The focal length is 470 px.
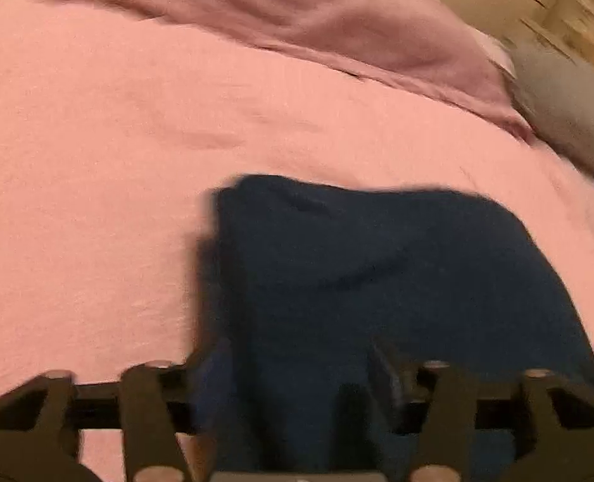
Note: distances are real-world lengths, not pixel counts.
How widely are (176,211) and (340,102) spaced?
0.298 meters

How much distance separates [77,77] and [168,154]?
117 mm

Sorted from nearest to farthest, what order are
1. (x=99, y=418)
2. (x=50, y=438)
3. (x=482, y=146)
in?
(x=50, y=438) → (x=99, y=418) → (x=482, y=146)

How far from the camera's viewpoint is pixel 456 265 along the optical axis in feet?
0.796

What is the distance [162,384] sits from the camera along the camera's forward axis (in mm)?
97

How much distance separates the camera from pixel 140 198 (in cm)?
27.5

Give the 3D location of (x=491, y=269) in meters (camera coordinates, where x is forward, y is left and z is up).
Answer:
(0.247, -0.107, -0.016)

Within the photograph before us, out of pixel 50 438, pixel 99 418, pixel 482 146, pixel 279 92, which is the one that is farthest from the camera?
pixel 482 146

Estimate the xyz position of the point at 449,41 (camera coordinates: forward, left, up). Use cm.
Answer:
(66.0, -23.6, 30.7)

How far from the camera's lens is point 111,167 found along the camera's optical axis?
0.937 ft

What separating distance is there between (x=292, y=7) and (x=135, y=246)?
1.468 feet

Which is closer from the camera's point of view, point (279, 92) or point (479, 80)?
point (279, 92)

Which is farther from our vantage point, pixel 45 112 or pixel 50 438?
pixel 45 112

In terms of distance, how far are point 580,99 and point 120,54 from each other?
742 mm

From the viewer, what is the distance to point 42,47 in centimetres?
35.1

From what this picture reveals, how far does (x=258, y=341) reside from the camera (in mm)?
182

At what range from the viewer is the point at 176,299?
0.232 meters

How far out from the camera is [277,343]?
184 millimetres

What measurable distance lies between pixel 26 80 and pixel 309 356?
0.304 metres

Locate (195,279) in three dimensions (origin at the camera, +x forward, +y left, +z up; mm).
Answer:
(246, 53, -20)

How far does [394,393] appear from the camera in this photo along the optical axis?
9.9cm

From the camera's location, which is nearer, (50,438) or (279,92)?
(50,438)

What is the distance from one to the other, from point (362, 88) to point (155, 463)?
56.3 centimetres
